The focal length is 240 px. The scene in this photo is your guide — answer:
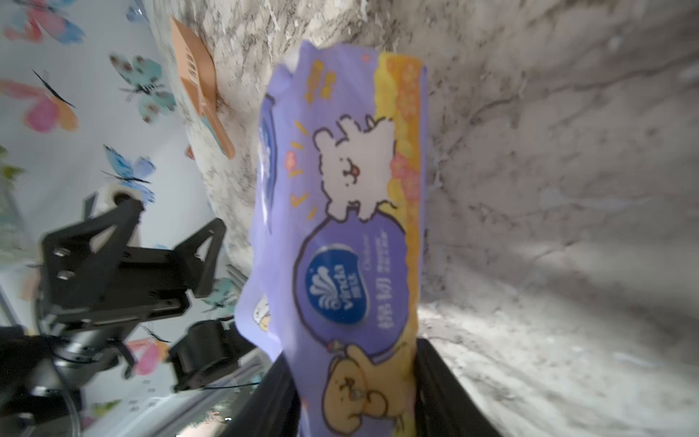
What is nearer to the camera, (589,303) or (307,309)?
(307,309)

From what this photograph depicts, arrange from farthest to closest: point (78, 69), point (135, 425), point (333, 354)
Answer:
point (78, 69), point (135, 425), point (333, 354)

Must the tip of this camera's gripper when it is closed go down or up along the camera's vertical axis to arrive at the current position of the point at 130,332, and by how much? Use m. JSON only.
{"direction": "down", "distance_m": 0.047}

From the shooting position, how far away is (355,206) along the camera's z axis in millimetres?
66

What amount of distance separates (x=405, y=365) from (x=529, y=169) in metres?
0.078

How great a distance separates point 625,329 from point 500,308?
0.040 m

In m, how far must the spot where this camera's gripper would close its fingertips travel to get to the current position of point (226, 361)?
0.400

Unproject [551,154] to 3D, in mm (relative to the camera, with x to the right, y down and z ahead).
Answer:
(69, -20, 84)

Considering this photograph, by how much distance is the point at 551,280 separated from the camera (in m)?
0.096

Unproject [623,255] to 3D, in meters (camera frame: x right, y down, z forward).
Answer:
(0.088, 0.011, 0.078)

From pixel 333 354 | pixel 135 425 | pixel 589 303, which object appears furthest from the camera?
pixel 135 425

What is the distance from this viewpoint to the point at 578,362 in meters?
0.097

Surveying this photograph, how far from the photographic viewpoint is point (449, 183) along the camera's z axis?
11.6 cm

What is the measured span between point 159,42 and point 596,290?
753 mm

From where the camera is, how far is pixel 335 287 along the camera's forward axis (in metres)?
0.065

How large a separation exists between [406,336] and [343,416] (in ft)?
0.084

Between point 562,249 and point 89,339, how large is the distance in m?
0.329

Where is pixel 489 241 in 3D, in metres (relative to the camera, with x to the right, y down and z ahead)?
(0.062, 0.010, 0.110)

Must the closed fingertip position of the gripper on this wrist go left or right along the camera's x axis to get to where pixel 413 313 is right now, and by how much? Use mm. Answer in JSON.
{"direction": "right", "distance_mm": 17}

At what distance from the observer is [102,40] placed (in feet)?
1.792

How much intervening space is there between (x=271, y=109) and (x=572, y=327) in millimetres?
133

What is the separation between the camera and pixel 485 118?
0.316ft

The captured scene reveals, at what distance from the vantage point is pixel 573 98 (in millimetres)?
76

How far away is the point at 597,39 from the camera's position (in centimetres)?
6.9

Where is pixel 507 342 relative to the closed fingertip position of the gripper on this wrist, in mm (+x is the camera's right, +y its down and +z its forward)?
(75, 6, 23)

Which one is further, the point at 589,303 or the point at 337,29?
the point at 337,29
